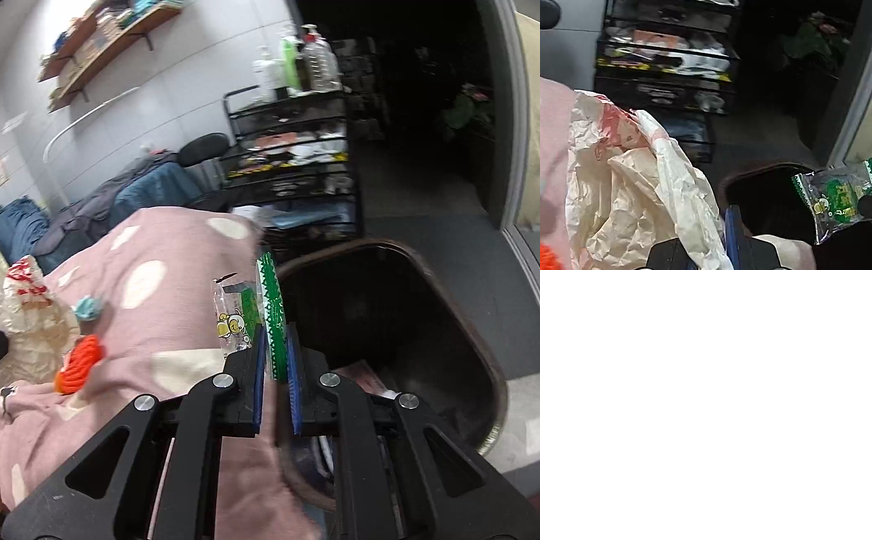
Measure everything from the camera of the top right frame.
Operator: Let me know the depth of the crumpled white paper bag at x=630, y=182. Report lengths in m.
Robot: Approx. 0.128 m
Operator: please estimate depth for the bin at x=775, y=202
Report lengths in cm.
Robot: Approx. 51.8 cm
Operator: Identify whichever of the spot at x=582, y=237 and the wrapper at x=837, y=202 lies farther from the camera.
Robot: The wrapper at x=837, y=202
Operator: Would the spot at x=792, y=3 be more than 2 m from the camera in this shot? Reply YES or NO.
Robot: YES
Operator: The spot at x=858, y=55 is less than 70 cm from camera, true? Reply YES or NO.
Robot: NO
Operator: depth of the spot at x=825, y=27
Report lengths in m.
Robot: Approx. 2.218 m
